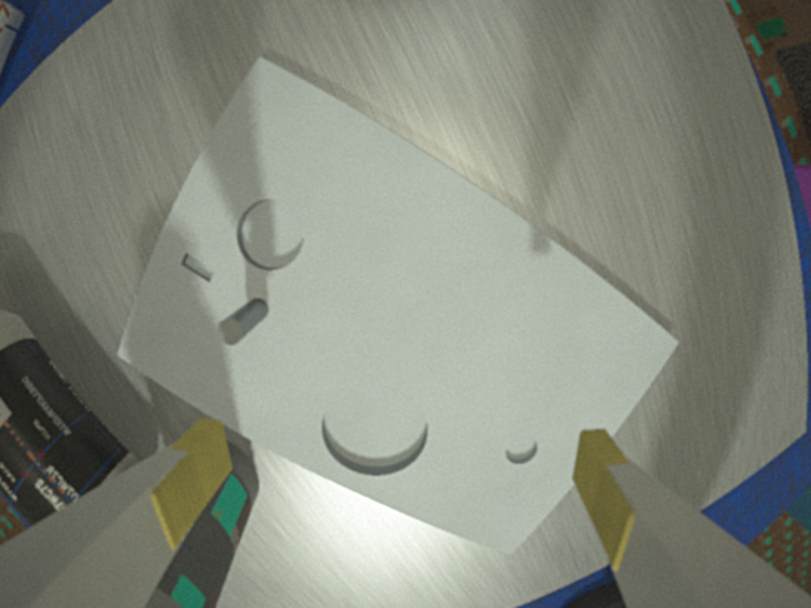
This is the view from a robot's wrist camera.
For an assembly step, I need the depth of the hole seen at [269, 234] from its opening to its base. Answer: 0.6cm
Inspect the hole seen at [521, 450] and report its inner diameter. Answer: 1.4cm
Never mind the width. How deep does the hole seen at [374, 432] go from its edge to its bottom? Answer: 0.7cm
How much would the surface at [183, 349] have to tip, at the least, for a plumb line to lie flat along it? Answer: 90 deg
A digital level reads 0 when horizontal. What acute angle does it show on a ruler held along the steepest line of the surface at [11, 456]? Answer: 29 deg
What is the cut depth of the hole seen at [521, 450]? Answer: 0.4cm
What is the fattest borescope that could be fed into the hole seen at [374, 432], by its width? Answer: 4.2cm
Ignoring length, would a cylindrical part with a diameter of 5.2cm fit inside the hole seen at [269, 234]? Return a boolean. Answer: False
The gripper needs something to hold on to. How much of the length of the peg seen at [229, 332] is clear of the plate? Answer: 3.0cm
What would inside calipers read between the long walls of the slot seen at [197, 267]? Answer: 0.5cm
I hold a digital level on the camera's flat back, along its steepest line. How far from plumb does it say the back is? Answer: 77 deg
